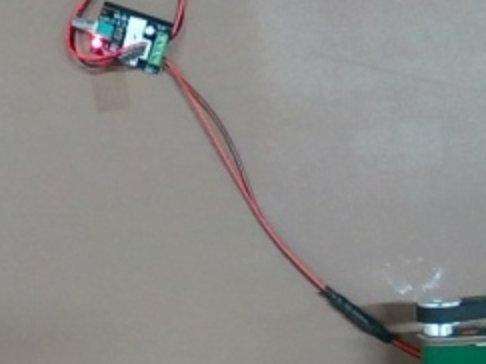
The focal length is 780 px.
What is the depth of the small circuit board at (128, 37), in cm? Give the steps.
Physical size ≈ 4.9 cm
Opposite edges: (94, 26), (164, 49)
Size in the image = sqrt((164 - 94)^2 + (49 - 26)^2) = 74 px
Distance from the camera = focal length * physical size / size in the image = 780 * 4.9 / 74 = 51.6 cm
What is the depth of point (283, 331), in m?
0.549
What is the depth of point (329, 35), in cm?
52.1
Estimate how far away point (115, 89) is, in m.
0.528
